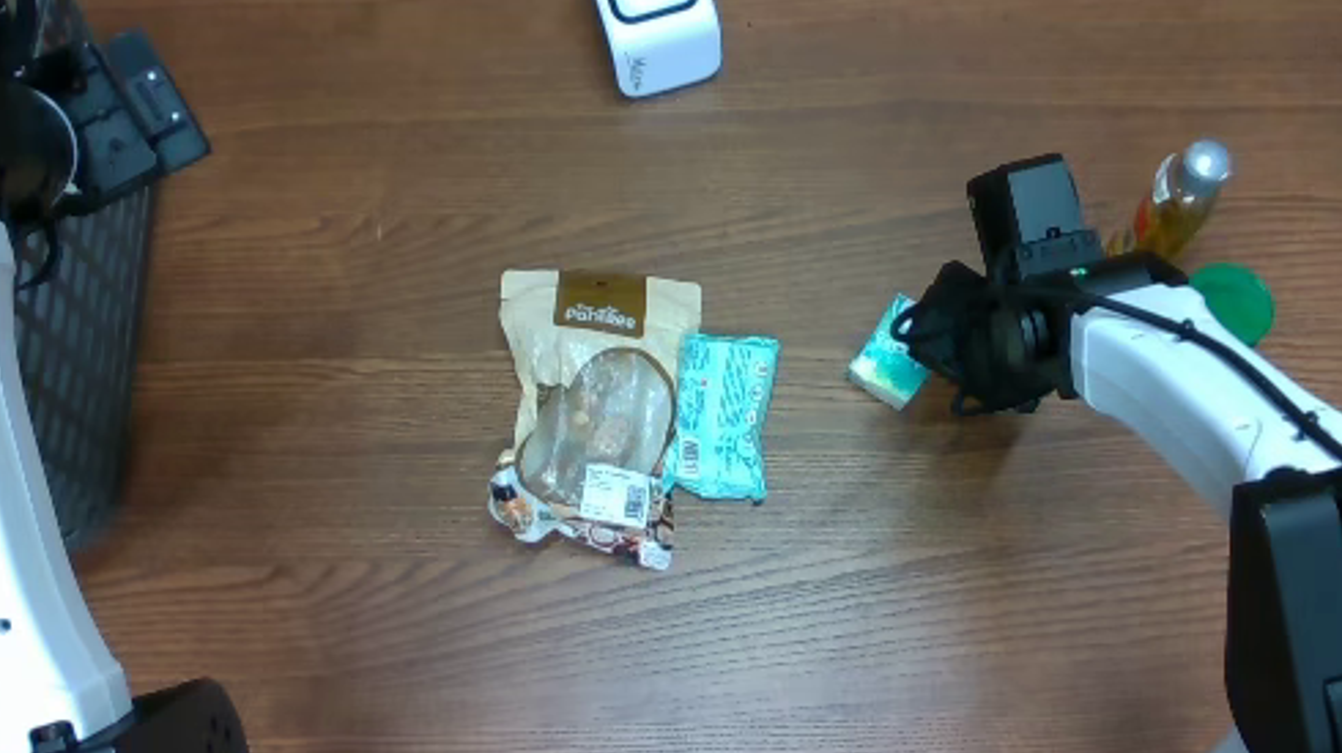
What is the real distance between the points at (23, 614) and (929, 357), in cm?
57.3
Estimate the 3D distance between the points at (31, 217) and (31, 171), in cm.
8.2
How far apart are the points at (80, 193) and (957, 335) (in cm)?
52.0
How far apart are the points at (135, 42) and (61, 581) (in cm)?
29.1
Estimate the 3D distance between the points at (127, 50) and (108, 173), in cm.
6.5
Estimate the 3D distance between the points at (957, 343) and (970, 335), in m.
0.023
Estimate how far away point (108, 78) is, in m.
0.568
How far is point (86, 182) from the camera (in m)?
0.571
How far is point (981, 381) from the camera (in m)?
0.833
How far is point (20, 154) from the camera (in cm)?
44.8
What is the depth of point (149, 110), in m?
0.592
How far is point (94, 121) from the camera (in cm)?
56.9
